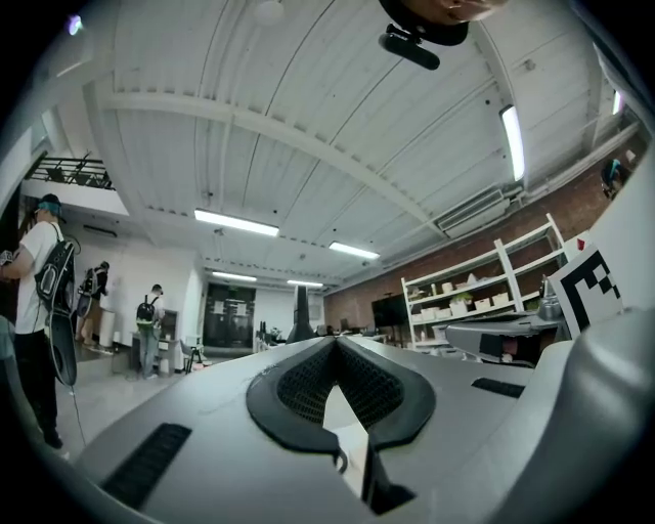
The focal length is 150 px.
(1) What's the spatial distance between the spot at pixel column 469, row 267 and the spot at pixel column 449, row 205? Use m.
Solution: 1.27 m.
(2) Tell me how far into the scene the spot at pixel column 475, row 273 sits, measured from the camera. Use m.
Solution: 2.53 m.
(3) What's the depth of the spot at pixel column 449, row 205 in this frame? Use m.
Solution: 2.40 m.
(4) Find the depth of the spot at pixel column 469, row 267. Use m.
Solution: 2.44 m.
